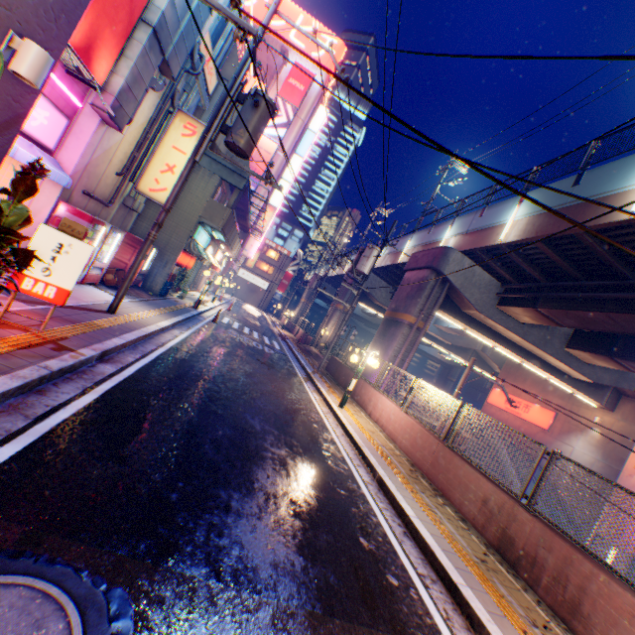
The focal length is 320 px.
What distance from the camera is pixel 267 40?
33375 millimetres

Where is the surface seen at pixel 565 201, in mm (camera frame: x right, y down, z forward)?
(9259, -4323, 11875)

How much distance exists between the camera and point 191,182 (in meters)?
15.3

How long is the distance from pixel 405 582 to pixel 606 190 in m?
13.0

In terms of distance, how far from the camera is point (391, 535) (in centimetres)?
523

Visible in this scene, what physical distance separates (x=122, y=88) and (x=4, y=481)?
916cm

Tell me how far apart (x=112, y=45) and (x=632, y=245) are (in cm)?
1605

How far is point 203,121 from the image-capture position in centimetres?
1500

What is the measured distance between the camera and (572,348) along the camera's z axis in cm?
1833

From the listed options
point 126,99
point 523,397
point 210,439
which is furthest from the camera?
point 523,397

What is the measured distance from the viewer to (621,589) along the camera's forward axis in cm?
438

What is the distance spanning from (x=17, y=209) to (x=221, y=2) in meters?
10.8

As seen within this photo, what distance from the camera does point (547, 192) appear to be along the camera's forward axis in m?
13.0

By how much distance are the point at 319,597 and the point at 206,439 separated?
2821 mm

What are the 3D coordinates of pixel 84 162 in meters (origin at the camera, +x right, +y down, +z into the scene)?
(-6.44, -4.29, 8.78)

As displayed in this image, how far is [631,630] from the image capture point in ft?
13.5

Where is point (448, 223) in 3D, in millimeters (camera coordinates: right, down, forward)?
(8107, -5782, 19578)

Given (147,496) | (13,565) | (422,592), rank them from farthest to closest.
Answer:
(422,592) → (147,496) → (13,565)

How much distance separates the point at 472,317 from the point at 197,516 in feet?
62.2

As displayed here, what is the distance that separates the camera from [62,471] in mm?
3207

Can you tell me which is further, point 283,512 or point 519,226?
point 519,226

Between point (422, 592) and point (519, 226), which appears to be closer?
point (422, 592)

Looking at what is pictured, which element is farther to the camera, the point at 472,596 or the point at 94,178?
the point at 94,178
